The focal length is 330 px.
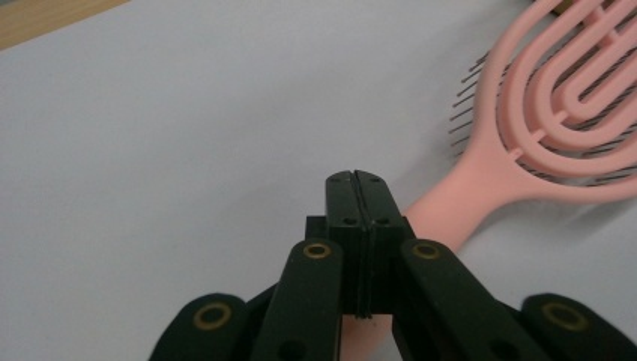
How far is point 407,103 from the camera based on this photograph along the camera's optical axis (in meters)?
0.160

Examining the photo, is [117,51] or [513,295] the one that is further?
[117,51]

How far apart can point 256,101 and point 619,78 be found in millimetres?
149

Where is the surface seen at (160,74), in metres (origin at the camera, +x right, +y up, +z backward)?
(-0.090, 0.060, -0.184)

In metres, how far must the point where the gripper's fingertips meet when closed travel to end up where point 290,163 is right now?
0.047

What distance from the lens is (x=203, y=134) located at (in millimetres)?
163

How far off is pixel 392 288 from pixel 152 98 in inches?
6.46

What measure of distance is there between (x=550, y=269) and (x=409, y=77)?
0.106 m

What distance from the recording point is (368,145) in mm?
152

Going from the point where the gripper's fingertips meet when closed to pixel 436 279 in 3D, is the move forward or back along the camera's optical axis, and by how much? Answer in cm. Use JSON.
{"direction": "back", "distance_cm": 5.5}

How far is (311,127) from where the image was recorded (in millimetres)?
159

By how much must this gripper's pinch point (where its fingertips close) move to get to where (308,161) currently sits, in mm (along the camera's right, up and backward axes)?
(-14, 16, -37)

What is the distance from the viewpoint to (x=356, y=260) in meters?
0.073

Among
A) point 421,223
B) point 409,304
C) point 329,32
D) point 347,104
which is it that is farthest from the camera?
point 329,32

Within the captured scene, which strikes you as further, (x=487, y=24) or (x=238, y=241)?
(x=487, y=24)

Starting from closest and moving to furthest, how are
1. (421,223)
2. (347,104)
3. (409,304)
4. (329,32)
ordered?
(409,304) < (421,223) < (347,104) < (329,32)

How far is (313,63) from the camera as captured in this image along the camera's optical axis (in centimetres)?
17.7

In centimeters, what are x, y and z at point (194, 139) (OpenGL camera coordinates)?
(-6.2, 2.1, -16.2)

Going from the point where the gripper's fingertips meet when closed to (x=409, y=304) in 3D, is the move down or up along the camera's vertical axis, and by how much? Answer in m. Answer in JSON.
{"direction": "down", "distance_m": 0.017}

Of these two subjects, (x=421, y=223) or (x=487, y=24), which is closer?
(x=421, y=223)

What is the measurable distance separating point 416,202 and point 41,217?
16.7 cm

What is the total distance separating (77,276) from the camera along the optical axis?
13.7cm

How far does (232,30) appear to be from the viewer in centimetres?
19.4

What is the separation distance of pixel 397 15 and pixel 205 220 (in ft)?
0.504

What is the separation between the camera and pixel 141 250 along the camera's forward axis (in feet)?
0.456

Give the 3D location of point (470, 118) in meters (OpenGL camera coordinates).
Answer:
(0.071, 0.029, -0.153)

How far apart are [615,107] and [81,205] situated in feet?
0.732
